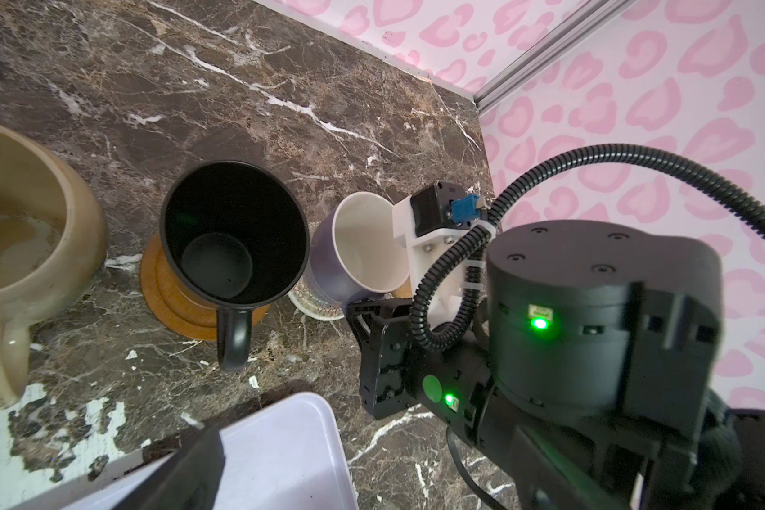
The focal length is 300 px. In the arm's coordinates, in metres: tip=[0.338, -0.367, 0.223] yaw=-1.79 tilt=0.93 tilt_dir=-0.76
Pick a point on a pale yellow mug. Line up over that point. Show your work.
Pale yellow mug: pixel (13, 234)
Spot straight below the gripper: (219, 396)
Error right in the image ≈ -0.143 m
Error up in the image ≈ 0.102 m
Image right, in the arm's axes = (cos(yaw), sin(yaw)) = (cos(-1.79), sin(-1.79)) = (-0.217, -0.976)
Image up, in the arm's axes = (-sin(yaw), cos(yaw)) = (0.976, -0.217)
Move = error right * image right + error up * image up = -0.143 * (-0.217, -0.976) + 0.102 * (0.976, -0.217) = (0.131, 0.117) m
Target = tip + move = (0.338, -0.367) + (0.131, 0.117) = (0.469, -0.250) m
Length of the move = sqrt(0.131^2 + 0.117^2) = 0.176 m
Lined up to begin with (within 0.02 m)? 0.176 >= 0.02, so no
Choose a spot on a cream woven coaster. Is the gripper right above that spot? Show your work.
Cream woven coaster: pixel (312, 304)
Spot straight below the gripper: (219, 396)
Error right in the image ≈ 0.077 m
Error up in the image ≈ 0.081 m
Image right, in the arm's axes = (cos(yaw), sin(yaw)) = (cos(-1.79), sin(-1.79)) = (-0.217, -0.976)
Image up, in the arm's axes = (-sin(yaw), cos(yaw)) = (0.976, -0.217)
Move = error right * image right + error up * image up = 0.077 * (-0.217, -0.976) + 0.081 * (0.976, -0.217) = (0.062, -0.093) m
Target = tip + move = (0.338, -0.367) + (0.062, -0.093) = (0.400, -0.460) m
Length of the move = sqrt(0.062^2 + (-0.093)^2) = 0.112 m
Lined up (within 0.02 m)? 0.112 >= 0.02, so no
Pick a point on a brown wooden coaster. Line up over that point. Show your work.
Brown wooden coaster: pixel (167, 295)
Spot straight below the gripper: (219, 396)
Error right in the image ≈ -0.050 m
Error up in the image ≈ 0.075 m
Image right, in the arm's axes = (cos(yaw), sin(yaw)) = (cos(-1.79), sin(-1.79)) = (-0.217, -0.976)
Image up, in the arm's axes = (-sin(yaw), cos(yaw)) = (0.976, -0.217)
Move = error right * image right + error up * image up = -0.050 * (-0.217, -0.976) + 0.075 * (0.976, -0.217) = (0.084, 0.033) m
Target = tip + move = (0.338, -0.367) + (0.084, 0.033) = (0.422, -0.334) m
Length of the move = sqrt(0.084^2 + 0.033^2) = 0.090 m
Lined up to begin with (within 0.02 m)? 0.090 >= 0.02, so no
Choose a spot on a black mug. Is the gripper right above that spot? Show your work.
Black mug: pixel (232, 243)
Spot straight below the gripper: (219, 396)
Error right in the image ≈ -0.009 m (measured parallel to the ground, though from here the point appears right of the landing spot)
Error up in the image ≈ 0.122 m
Image right, in the arm's axes = (cos(yaw), sin(yaw)) = (cos(-1.79), sin(-1.79)) = (-0.217, -0.976)
Image up, in the arm's axes = (-sin(yaw), cos(yaw)) = (0.976, -0.217)
Move = error right * image right + error up * image up = -0.009 * (-0.217, -0.976) + 0.122 * (0.976, -0.217) = (0.121, -0.018) m
Target = tip + move = (0.338, -0.367) + (0.121, -0.018) = (0.459, -0.385) m
Length of the move = sqrt(0.121^2 + (-0.018)^2) = 0.122 m
Lined up (within 0.02 m)? 0.122 >= 0.02, so no
